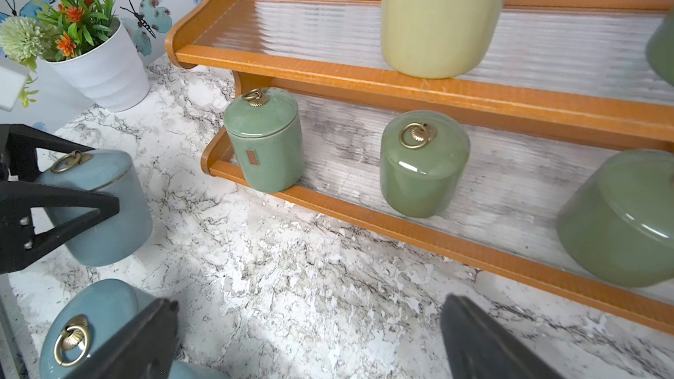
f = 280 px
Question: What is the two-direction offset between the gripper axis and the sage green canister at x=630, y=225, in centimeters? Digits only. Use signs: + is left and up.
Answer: -22.0, -3.8

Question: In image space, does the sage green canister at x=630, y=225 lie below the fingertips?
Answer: no

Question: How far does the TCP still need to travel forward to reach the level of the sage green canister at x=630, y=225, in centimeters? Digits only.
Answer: 9.0

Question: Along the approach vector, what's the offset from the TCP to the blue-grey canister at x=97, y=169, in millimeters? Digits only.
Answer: 160

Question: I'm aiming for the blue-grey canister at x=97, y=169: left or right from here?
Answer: left

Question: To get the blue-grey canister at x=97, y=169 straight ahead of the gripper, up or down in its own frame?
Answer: down

